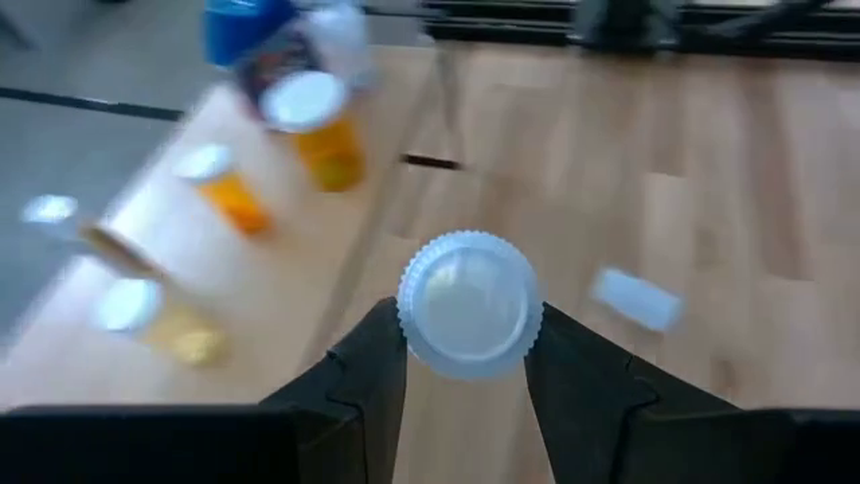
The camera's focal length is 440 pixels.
Planning a pinch grasp on the ribbed white cap: how wide is it? Roughly is fine. Don't use digits.
Answer: thirty-one millimetres
